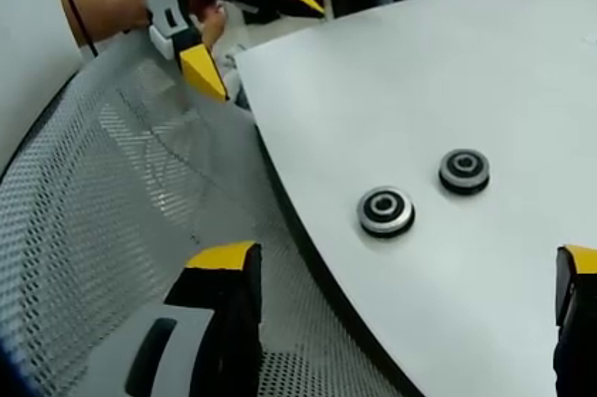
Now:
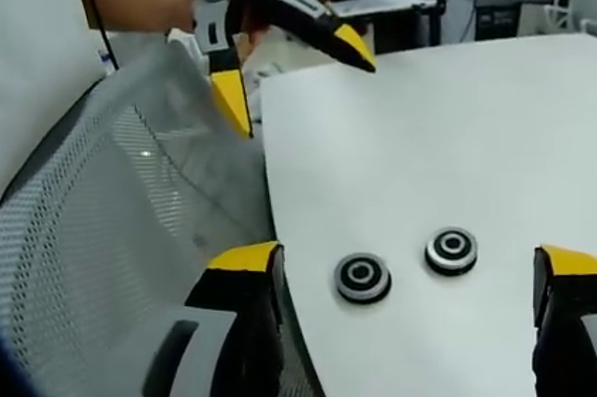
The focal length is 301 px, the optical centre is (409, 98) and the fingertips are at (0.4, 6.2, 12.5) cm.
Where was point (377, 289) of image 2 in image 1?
[402, 219]
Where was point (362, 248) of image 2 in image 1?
[380, 183]
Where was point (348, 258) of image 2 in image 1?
[368, 194]
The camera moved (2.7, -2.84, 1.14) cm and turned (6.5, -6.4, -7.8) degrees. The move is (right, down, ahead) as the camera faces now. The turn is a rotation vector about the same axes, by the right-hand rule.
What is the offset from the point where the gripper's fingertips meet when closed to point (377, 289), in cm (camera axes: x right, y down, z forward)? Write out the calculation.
Same point in image 1: (402, 219)
Lens distortion: too large to triangulate
Estimated depth ≈ 18.4 cm
Right of the camera ≈ -2.3 cm
Down from the camera ≈ 13.6 cm
Offset = (right, down, depth) − fingertips = (-2.3, 13.6, 18.4) − (0.4, 6.2, 12.5) = (-2.7, 7.4, 5.9) cm
Between the fingers? no
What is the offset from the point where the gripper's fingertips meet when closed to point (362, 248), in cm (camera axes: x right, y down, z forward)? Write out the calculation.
Same point in image 1: (380, 183)
Lens distortion: too large to triangulate
Estimated depth ≈ 23.7 cm
Right of the camera ≈ -4.1 cm
Down from the camera ≈ 13.1 cm
Offset = (right, down, depth) − fingertips = (-4.1, 13.1, 23.7) − (0.4, 6.2, 12.5) = (-4.5, 6.9, 11.2) cm
Between the fingers? no
